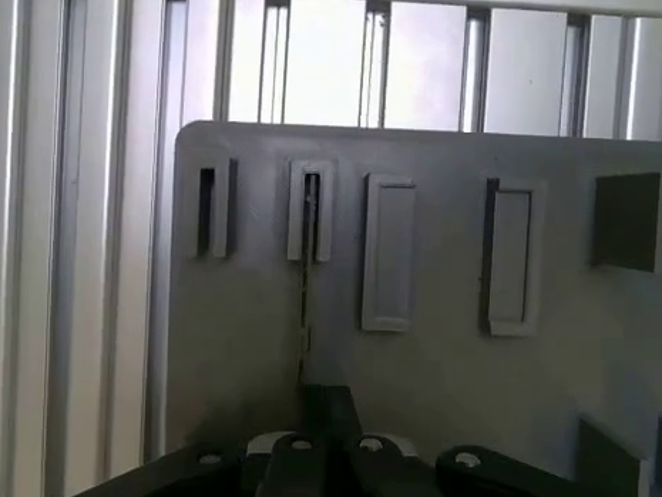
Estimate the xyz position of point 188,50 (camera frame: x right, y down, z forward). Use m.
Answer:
(-0.056, -0.078, 0.214)

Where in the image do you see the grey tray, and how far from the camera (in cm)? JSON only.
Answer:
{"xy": [255, 352], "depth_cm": 21.5}

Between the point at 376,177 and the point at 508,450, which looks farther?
the point at 508,450

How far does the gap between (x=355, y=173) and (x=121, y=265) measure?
0.325ft

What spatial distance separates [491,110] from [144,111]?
13.7 centimetres

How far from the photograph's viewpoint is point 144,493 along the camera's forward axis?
0.087m

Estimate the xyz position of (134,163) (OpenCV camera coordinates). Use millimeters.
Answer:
(-78, -34, 215)

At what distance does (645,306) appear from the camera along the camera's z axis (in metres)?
0.228

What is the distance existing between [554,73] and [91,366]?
0.715 feet

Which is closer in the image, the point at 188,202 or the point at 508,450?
the point at 188,202

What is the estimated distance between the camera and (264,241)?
0.212 meters

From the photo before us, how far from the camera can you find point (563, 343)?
22.5cm

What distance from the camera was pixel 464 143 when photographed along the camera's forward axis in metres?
0.217

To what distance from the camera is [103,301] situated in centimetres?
21.7

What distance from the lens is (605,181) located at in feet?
0.708

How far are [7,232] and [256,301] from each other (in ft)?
0.340

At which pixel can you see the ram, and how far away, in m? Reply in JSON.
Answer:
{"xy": [302, 308], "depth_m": 0.215}

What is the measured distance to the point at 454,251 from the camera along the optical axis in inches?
8.61
